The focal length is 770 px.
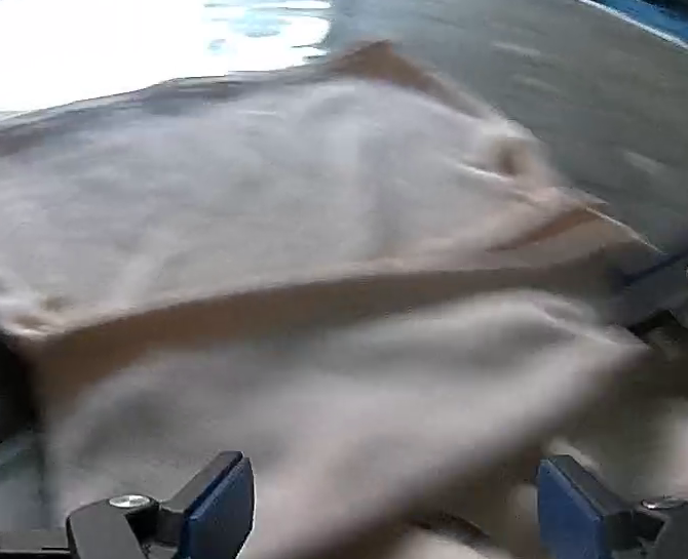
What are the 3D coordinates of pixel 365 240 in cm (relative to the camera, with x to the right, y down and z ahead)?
(0.8, -1.6, 30.7)

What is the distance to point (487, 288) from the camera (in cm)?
27.2

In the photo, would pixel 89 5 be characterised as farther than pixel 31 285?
Yes

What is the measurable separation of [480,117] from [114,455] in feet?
0.916

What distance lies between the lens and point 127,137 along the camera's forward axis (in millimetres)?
367

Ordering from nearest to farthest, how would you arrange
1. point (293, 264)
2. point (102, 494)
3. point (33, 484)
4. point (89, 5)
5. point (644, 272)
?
point (102, 494), point (33, 484), point (644, 272), point (293, 264), point (89, 5)

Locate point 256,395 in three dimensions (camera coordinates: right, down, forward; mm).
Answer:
(-25, 33, 213)

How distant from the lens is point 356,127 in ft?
1.267

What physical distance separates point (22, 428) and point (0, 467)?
17mm

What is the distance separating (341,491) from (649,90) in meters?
0.407

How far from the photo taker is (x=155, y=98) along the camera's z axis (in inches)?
15.62

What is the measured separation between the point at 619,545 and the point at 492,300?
171 mm

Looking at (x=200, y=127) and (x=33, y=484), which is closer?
(x=33, y=484)

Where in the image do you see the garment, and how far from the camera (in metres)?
(291, 221), 0.318 metres

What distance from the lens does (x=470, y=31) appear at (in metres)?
0.541

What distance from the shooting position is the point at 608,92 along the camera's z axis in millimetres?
476

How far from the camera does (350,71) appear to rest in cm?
44.4

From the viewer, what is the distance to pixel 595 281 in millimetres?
278
